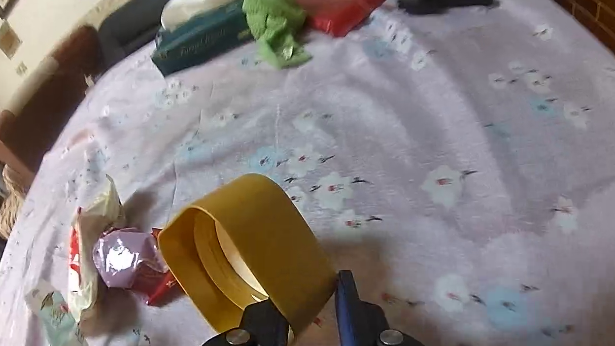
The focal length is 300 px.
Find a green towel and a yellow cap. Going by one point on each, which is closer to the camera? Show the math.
Green towel: pixel (274, 16), depth: about 27.8 cm
Yellow cap: pixel (241, 245), depth: about 8.7 cm
Comparison: 8.7 < 27.8
Closer: yellow cap
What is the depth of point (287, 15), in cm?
28.1
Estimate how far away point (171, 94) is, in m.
0.332
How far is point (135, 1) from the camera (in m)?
1.169
